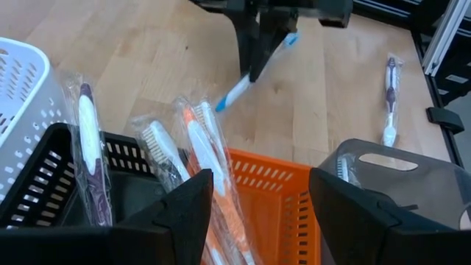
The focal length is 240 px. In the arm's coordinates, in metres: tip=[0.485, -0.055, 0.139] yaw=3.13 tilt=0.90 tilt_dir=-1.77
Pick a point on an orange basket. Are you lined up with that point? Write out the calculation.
Orange basket: at (272, 183)
Spot straight below the gripper: (226, 214)
Error right in the image ~ 0.051 m
Error up in the image ~ 0.038 m
Image right, in the arm's axes = (cos(yaw), sin(yaw)) = (cos(3.13), sin(3.13)) = (-1.000, 0.012)
Image up, in the arm's axes = (-sin(yaw), cos(yaw)) = (-0.012, -1.000)
Move = error right * image right + error up * image up = 0.051 * (-1.000, 0.012) + 0.038 * (-0.012, -1.000) = (-0.051, -0.037) m
Goal = tip + move = (0.485, -0.055) + (-0.051, -0.037) = (0.434, -0.092) m
Distance to move = sqrt((-0.051)**2 + (-0.037)**2) = 0.063 m
Lined up (within 0.02 m)? 0.063 >= 0.02, so no
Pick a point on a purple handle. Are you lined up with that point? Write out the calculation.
Purple handle: at (87, 140)
Spot straight below the gripper: (226, 214)
Error right in the image ~ -0.107 m
Error up in the image ~ 0.046 m
Image right, in the arm's axes = (cos(yaw), sin(yaw)) = (cos(3.13), sin(3.13)) = (-1.000, 0.012)
Image up, in the arm's axes = (-sin(yaw), cos(yaw)) = (-0.012, -1.000)
Move = error right * image right + error up * image up = -0.107 * (-1.000, 0.012) + 0.046 * (-0.012, -1.000) = (0.106, -0.047) m
Goal = tip + move = (0.485, -0.055) + (0.106, -0.047) = (0.591, -0.102) m
Distance to move = sqrt(0.106**2 + (-0.047)**2) = 0.116 m
Lined up (within 0.02 m)? 0.116 >= 0.02, so no
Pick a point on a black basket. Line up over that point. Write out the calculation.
Black basket: at (44, 199)
Spot straight below the gripper: (226, 214)
Error right in the image ~ -0.137 m
Error up in the image ~ 0.010 m
Image right, in the arm's axes = (cos(yaw), sin(yaw)) = (cos(3.13), sin(3.13)) = (-1.000, 0.012)
Image up, in the arm's axes = (-sin(yaw), cos(yaw)) = (-0.012, -1.000)
Move = error right * image right + error up * image up = -0.137 * (-1.000, 0.012) + 0.010 * (-0.012, -1.000) = (0.137, -0.012) m
Goal = tip + move = (0.485, -0.055) + (0.137, -0.012) = (0.622, -0.067) m
Distance to move = sqrt(0.137**2 + (-0.012)**2) = 0.138 m
Lined up to begin with (within 0.02 m)? 0.138 >= 0.02, so no
